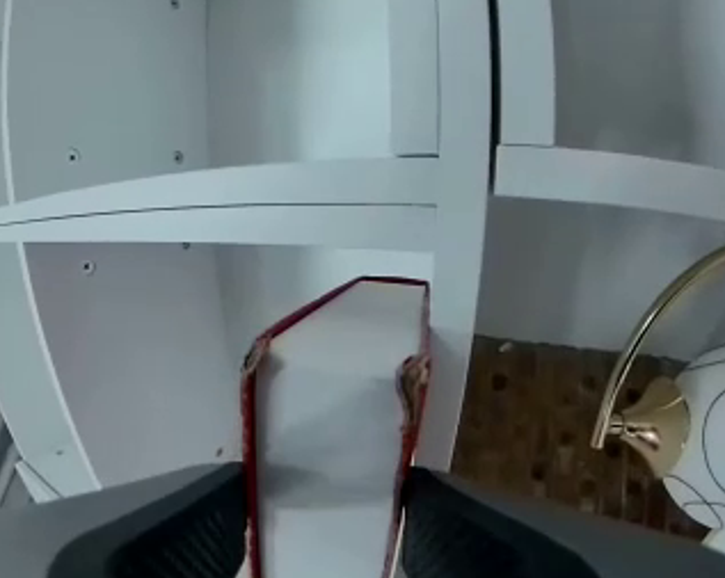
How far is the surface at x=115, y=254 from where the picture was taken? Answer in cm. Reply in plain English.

Somewhere near 29.1 centimetres.

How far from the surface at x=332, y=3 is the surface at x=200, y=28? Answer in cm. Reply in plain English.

Close to 17.4 centimetres.

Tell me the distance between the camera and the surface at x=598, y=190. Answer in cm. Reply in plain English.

The surface at x=598, y=190 sits about 9.0 centimetres away.

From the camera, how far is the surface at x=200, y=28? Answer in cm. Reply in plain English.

The surface at x=200, y=28 sits about 34.8 centimetres away.

